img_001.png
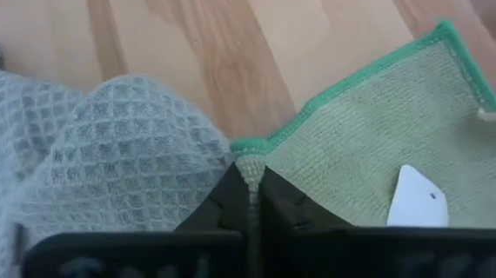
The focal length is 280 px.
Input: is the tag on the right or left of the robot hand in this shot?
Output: right
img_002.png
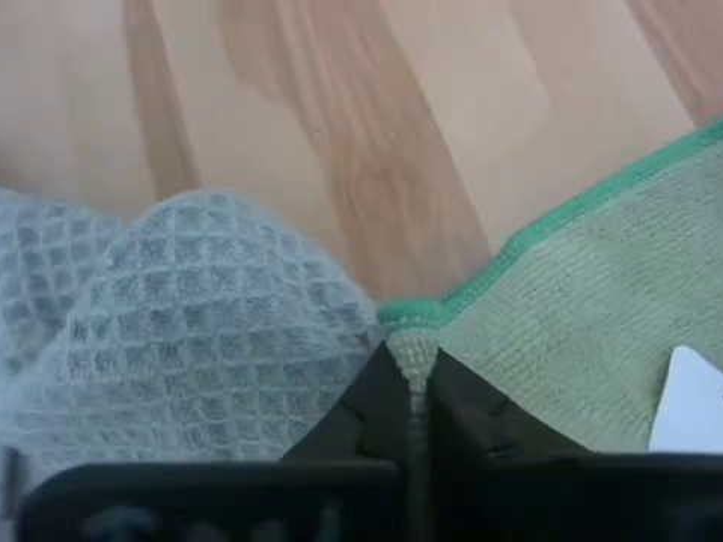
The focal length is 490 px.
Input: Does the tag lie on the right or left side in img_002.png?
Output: right
